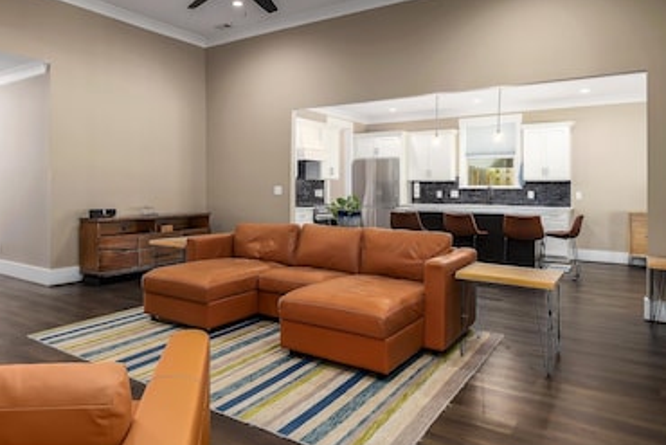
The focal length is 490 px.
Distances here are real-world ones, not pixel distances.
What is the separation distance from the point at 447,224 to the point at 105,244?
455 cm

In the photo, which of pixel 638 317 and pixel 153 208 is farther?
pixel 153 208

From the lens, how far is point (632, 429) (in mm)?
2835

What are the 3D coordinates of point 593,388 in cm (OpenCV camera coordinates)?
(153, 99, 334)

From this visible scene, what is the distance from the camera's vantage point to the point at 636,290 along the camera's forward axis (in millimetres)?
6341

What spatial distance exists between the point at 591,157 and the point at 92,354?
8344 millimetres

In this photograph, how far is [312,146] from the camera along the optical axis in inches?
357

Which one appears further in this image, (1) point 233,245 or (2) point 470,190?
(2) point 470,190

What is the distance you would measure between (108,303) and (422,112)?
7176 mm

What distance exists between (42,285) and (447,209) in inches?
248

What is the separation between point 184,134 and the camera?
7.18 meters

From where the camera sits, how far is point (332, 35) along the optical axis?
6394mm

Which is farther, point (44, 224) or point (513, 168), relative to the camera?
point (513, 168)

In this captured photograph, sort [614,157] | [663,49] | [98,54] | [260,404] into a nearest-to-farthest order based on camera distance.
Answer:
[260,404] → [663,49] → [98,54] → [614,157]

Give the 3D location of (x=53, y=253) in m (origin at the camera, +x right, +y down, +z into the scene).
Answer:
(-3.39, 0.37, 5.52)

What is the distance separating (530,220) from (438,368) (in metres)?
3.84

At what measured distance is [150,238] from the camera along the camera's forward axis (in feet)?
20.5

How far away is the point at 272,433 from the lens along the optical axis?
252 cm

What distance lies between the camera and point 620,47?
16.2 ft

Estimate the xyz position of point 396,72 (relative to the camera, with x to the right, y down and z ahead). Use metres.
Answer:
(0.72, -1.81, 5.97)

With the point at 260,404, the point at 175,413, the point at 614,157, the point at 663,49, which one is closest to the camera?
the point at 175,413

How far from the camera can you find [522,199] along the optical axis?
373 inches

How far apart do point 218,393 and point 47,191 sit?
3.97 metres
